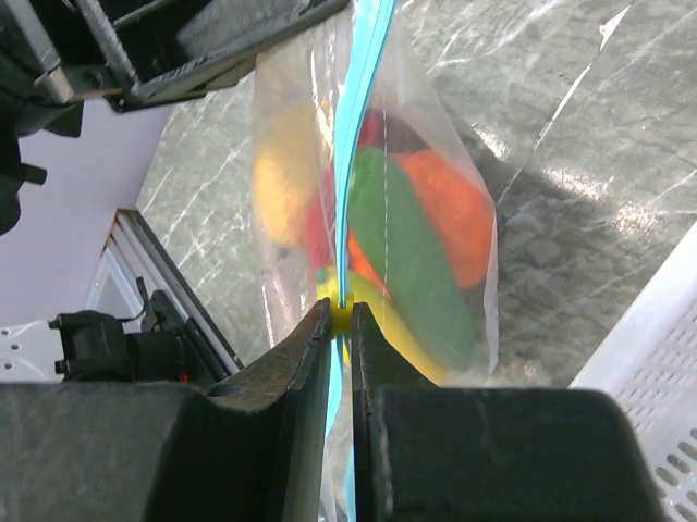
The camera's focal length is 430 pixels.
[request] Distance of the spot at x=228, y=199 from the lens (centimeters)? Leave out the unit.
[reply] 51.3
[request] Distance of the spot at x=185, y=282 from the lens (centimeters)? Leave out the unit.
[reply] 56.2
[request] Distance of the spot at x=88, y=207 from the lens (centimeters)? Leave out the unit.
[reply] 66.2
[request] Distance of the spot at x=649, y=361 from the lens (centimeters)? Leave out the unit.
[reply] 18.8
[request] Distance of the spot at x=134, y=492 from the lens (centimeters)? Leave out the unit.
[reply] 2.9
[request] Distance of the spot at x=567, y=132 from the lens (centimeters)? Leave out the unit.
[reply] 28.0
